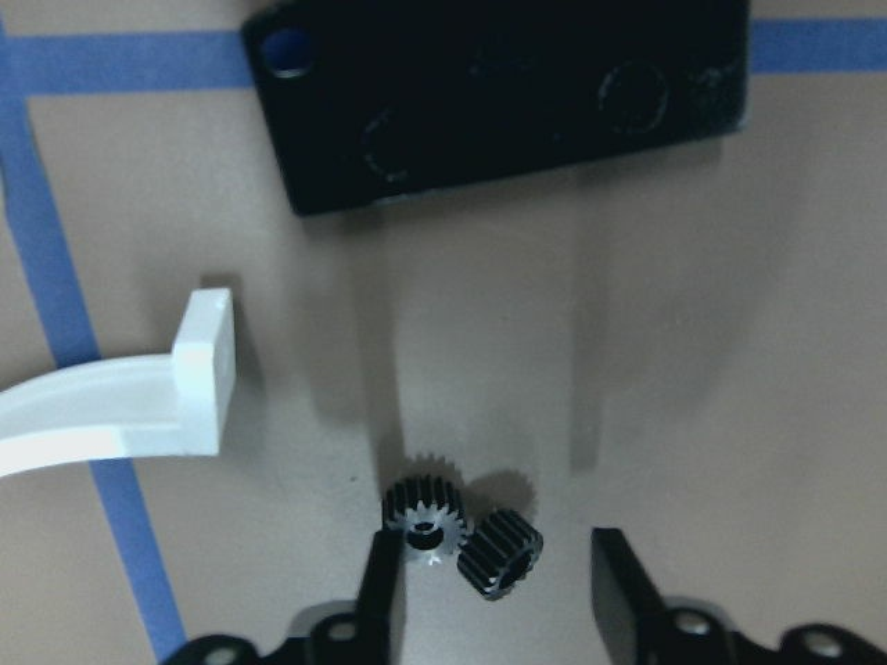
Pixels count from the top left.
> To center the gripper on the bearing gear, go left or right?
left
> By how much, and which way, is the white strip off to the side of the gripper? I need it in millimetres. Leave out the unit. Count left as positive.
+72
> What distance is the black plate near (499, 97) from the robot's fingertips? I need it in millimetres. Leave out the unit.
110
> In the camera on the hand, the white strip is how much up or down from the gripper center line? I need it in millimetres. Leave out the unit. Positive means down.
-47
